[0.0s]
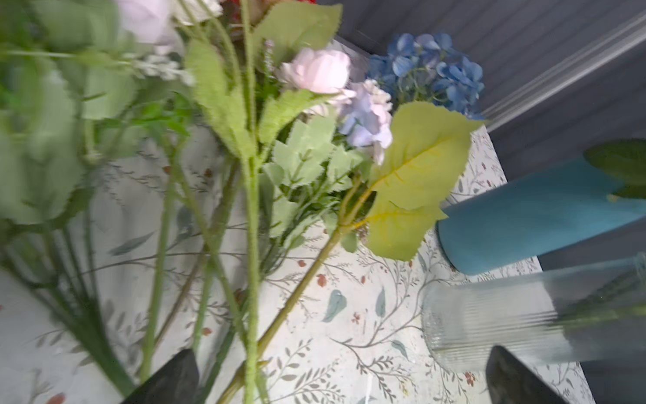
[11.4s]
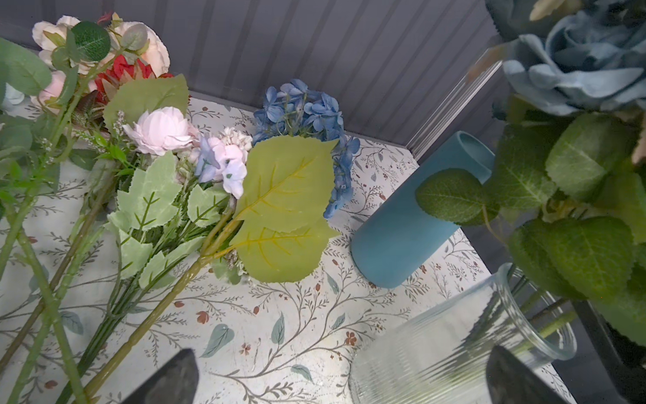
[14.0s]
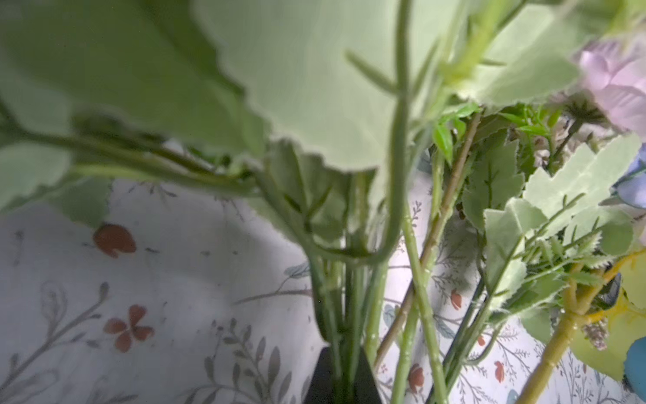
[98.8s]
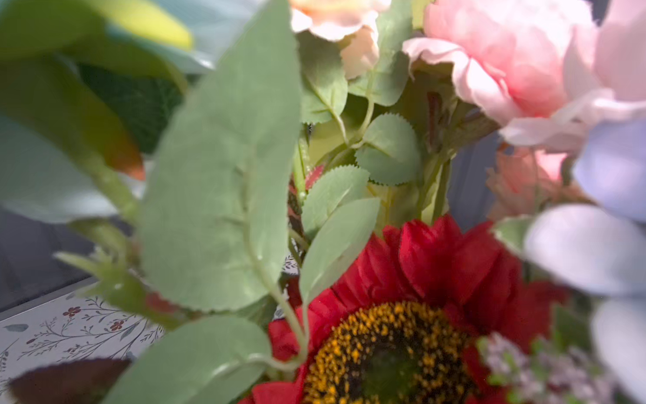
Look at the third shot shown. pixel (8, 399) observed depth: 80 millimetres.
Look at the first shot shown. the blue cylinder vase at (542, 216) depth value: 308 millimetres.
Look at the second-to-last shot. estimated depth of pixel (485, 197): 158 millimetres.
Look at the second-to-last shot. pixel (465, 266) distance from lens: 187 millimetres.
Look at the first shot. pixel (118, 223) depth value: 201 millimetres.
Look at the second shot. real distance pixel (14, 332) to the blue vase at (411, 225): 356 millimetres.
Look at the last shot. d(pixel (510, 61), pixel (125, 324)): 528 millimetres.
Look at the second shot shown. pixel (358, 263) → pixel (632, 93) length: 337 millimetres.
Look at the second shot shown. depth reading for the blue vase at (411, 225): 349 millimetres.
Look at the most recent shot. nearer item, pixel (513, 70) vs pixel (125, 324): Pixel (513, 70).
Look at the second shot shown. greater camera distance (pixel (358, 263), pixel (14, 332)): Pixel (358, 263).
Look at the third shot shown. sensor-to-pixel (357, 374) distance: 79 millimetres.
